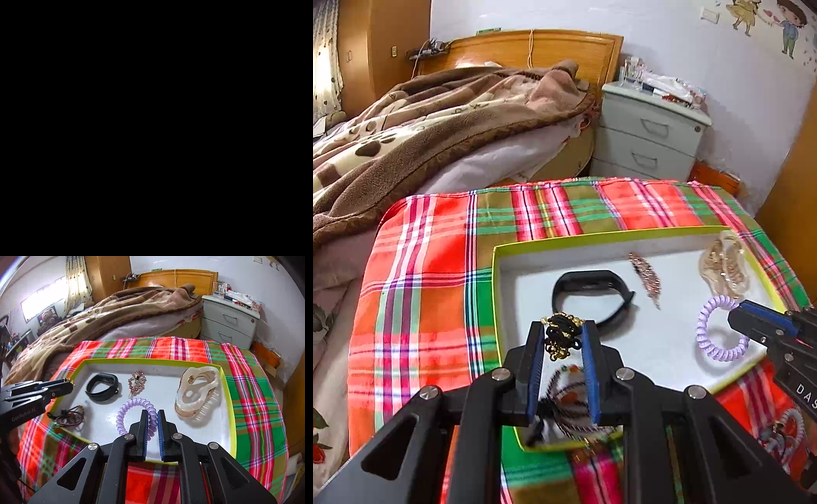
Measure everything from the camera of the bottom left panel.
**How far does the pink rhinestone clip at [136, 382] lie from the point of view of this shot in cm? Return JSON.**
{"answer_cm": 20.2}

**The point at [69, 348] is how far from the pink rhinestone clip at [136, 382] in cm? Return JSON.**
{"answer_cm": 38.5}

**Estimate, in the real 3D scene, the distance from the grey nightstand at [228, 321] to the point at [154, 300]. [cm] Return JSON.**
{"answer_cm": 60.9}

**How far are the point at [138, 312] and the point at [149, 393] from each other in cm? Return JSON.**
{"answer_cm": 48.6}

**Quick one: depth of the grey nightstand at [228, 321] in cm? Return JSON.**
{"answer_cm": 54.7}

